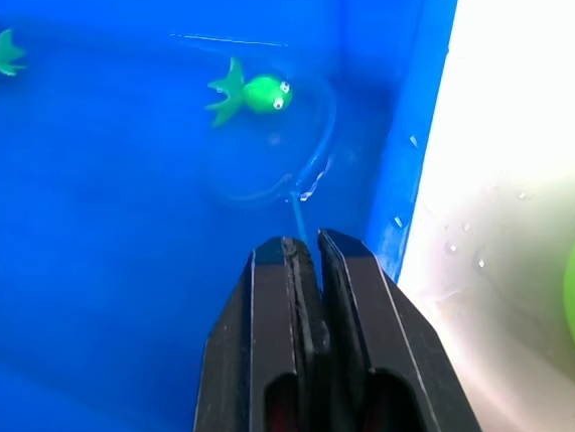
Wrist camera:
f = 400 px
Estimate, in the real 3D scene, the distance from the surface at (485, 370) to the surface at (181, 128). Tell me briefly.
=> Looks like 0.168m.
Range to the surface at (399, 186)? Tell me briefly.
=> It's about 0.108m away.
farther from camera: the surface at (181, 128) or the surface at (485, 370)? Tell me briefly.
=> Probably the surface at (181, 128).
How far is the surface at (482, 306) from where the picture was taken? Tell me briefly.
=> Around 0.167m.
